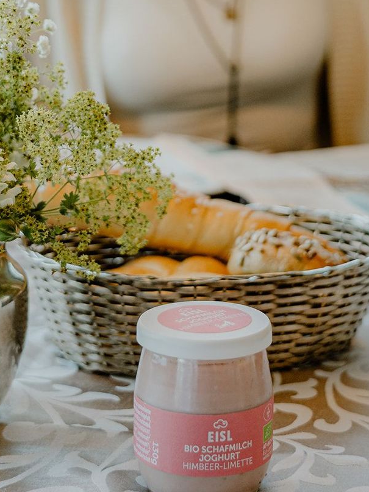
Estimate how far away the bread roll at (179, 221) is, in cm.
65.6
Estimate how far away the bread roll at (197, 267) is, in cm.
62.2
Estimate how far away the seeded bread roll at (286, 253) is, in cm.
60.0
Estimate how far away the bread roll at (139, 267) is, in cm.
63.1
